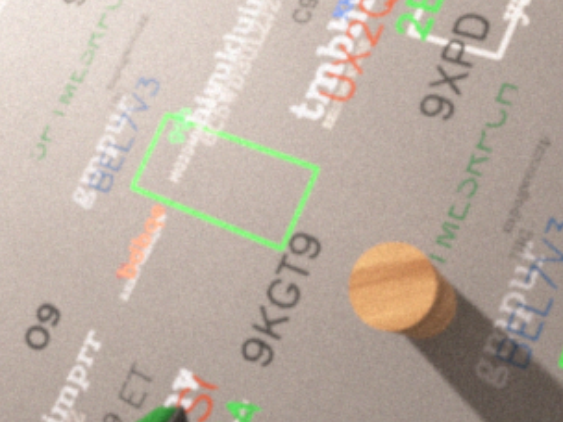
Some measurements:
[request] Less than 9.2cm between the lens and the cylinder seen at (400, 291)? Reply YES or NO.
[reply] NO.
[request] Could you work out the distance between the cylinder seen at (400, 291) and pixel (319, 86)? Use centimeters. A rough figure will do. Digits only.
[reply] 14
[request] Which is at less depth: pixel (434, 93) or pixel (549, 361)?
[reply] pixel (549, 361)
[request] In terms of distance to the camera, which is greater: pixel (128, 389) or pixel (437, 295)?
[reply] pixel (128, 389)
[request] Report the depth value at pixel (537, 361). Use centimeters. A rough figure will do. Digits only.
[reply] 18
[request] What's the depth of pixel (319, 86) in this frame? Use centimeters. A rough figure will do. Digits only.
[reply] 27
